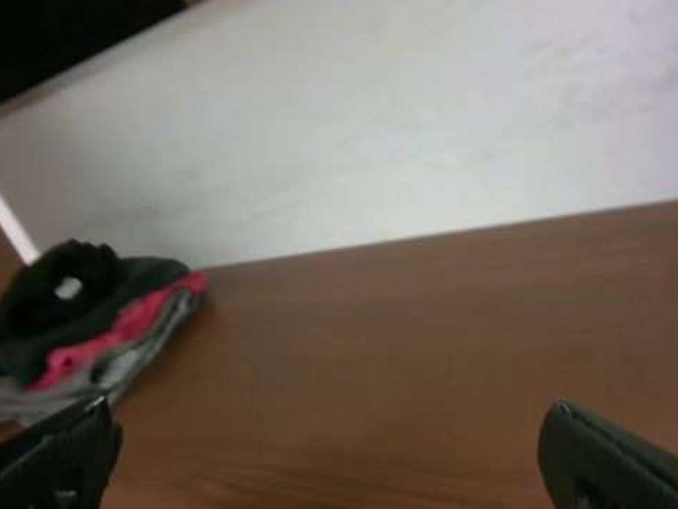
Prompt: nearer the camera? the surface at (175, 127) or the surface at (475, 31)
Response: surface at (475, 31)

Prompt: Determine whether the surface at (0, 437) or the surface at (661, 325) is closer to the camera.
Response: surface at (661, 325)

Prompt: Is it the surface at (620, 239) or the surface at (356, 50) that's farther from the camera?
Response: surface at (356, 50)

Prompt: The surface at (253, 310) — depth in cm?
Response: 62.0

